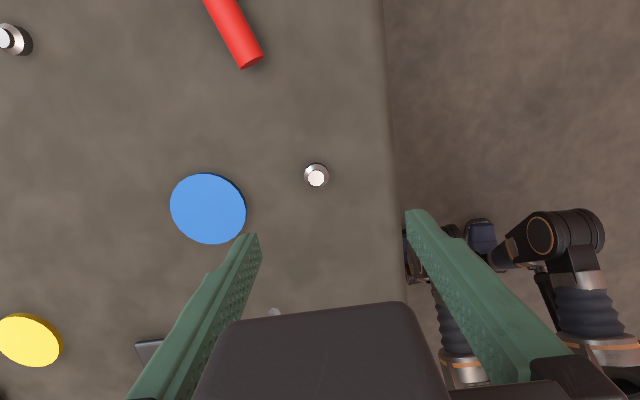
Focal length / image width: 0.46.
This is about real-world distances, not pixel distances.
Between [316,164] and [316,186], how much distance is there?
1.9 cm

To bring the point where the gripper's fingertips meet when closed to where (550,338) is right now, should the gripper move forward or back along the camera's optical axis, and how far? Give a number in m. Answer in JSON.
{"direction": "back", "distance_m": 0.094}

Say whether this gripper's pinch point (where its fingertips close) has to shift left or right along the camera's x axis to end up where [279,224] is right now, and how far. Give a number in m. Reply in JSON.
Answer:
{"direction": "left", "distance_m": 0.045}

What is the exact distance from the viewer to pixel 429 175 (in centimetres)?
105.2

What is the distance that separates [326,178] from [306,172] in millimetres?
18

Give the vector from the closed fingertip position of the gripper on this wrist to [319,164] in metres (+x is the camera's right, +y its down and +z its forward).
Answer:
(-0.007, -0.050, 0.095)

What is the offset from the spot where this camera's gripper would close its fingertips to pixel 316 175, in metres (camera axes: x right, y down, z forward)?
(-0.009, -0.040, 0.091)

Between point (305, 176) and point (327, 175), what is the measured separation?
19 millimetres

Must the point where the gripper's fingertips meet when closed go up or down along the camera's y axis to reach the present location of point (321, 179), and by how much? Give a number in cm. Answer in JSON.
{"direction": "up", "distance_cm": 3.7}

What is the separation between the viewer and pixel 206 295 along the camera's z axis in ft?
0.37

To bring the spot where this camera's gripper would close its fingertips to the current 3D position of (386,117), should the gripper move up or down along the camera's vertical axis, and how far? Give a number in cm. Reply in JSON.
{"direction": "up", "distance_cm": 9.0}

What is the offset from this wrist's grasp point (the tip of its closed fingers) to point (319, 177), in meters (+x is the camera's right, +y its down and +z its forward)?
(-0.007, -0.039, 0.091)

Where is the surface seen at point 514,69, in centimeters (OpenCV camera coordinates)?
(60.3, -40.5, 93.9)

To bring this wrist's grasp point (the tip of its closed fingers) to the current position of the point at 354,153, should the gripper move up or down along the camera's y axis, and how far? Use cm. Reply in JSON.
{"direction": "up", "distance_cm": 6.0}

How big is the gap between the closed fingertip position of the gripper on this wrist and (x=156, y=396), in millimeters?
108

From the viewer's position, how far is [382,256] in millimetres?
300

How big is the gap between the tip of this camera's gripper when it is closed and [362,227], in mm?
127

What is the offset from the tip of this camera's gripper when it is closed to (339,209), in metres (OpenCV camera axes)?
(0.012, -0.010, 0.117)

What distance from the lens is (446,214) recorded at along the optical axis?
43.26 inches

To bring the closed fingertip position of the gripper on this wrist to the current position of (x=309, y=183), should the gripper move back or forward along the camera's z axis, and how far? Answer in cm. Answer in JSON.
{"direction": "forward", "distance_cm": 9.9}
